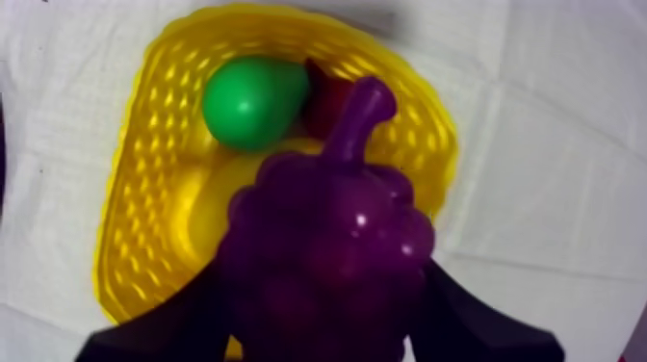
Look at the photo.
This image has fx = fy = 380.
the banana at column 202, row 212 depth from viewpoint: 262mm
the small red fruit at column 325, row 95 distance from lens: 247mm
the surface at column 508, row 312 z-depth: 375mm
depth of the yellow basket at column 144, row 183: 208mm
